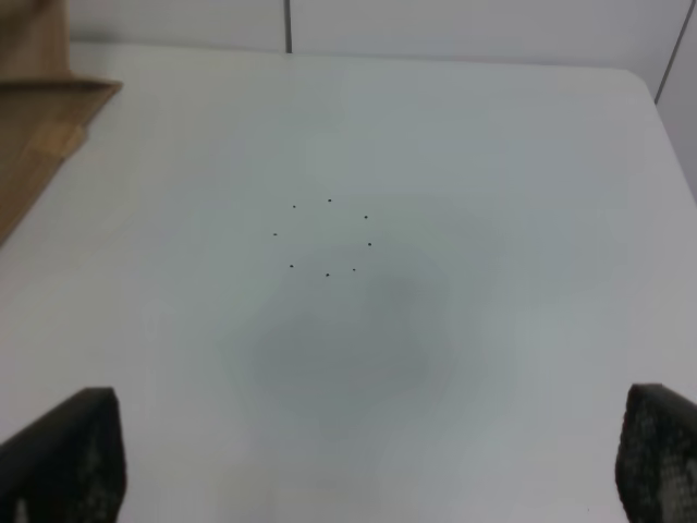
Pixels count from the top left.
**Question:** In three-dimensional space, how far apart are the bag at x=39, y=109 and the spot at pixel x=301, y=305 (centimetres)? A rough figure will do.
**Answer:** 33 cm

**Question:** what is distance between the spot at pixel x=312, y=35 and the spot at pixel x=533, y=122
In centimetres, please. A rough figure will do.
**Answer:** 25 cm

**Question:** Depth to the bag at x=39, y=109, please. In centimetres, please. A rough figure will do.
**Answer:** 62 cm

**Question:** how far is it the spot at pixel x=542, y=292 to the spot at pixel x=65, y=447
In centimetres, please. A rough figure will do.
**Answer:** 44 cm

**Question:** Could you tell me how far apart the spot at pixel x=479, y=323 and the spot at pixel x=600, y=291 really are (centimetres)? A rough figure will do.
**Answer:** 10 cm

